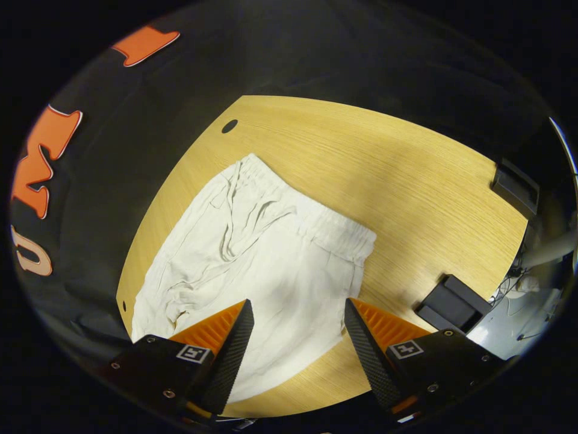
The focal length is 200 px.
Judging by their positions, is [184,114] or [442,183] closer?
[442,183]

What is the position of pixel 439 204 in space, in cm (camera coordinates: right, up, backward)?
(17.2, 1.8, -17.2)

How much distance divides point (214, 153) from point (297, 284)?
0.397 metres

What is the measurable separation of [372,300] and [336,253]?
73 millimetres

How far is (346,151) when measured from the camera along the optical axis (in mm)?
255

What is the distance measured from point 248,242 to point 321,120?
0.265m

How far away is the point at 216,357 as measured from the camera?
0.212 feet

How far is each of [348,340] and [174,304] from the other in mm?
312

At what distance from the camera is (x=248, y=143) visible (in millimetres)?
374

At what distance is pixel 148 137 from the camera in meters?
0.390

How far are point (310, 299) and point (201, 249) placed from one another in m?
0.219

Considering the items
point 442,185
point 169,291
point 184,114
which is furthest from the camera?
point 184,114

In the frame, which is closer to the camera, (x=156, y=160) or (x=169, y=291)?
(x=169, y=291)

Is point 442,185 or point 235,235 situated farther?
point 235,235

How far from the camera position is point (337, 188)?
0.793ft

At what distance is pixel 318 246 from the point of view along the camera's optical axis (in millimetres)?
212

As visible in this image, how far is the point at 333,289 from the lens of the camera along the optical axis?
19.1cm

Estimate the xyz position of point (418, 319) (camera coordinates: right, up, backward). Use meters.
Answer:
(0.137, -0.122, -0.143)

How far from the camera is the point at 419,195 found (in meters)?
0.187

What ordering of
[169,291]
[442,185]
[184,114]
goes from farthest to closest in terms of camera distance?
[184,114], [169,291], [442,185]

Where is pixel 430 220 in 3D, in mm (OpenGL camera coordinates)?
(157, -4, -172)

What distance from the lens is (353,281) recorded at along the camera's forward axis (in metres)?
0.186

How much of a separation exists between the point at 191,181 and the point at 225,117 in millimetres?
256
